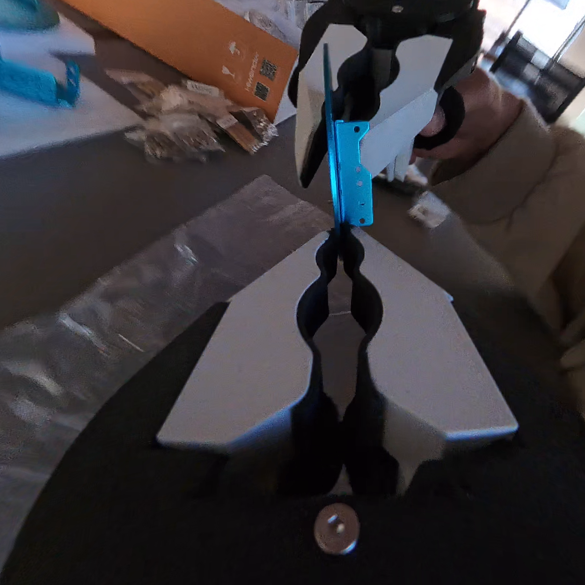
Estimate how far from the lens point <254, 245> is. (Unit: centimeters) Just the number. 29.3
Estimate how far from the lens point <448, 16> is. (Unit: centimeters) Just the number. 17.5
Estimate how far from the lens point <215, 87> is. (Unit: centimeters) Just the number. 42.6
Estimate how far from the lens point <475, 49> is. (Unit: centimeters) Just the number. 16.4
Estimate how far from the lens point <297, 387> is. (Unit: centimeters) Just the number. 7.5
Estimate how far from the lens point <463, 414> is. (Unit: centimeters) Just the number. 6.6
